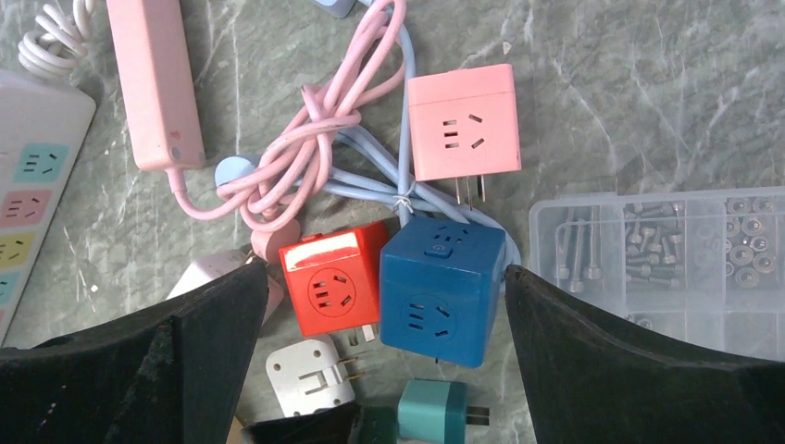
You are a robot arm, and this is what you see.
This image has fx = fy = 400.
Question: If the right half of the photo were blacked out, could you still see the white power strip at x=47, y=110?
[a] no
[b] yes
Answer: b

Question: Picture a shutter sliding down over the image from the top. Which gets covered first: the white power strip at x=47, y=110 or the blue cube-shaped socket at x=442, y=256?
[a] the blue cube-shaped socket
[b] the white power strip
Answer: b

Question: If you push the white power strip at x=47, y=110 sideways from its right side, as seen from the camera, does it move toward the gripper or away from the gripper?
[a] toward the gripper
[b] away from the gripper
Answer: b

